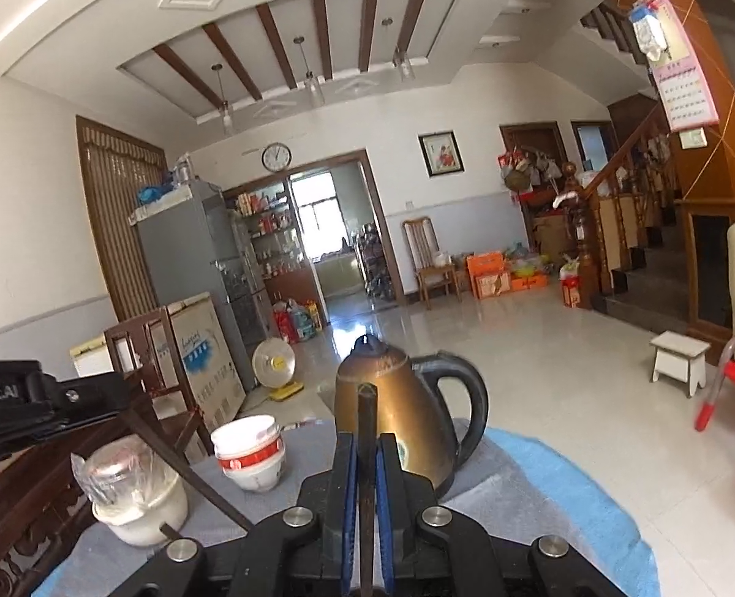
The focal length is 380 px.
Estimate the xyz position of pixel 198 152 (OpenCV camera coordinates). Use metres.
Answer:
(-2.132, -1.931, 4.238)

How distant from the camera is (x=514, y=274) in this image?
4058 mm

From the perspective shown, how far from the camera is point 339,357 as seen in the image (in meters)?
3.281

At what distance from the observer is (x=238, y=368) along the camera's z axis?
2795 millimetres

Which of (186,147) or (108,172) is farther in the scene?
(186,147)

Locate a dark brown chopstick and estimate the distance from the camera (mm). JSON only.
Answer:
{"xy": [366, 450], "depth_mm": 107}

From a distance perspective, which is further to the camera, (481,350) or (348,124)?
(348,124)

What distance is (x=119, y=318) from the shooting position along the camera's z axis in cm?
223.7

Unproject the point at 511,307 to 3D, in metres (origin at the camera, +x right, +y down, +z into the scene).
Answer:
(1.376, 0.060, 3.442)

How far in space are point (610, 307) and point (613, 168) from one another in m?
1.147

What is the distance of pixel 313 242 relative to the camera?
16.008 feet

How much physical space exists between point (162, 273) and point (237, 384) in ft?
3.651

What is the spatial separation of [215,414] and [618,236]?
327.1 centimetres

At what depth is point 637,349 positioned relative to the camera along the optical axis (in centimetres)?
183.8

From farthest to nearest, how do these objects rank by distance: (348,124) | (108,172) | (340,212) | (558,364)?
1. (340,212)
2. (348,124)
3. (108,172)
4. (558,364)

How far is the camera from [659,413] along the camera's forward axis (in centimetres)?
122.3

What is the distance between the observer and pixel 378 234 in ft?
15.263

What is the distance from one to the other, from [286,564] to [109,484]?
55.2cm
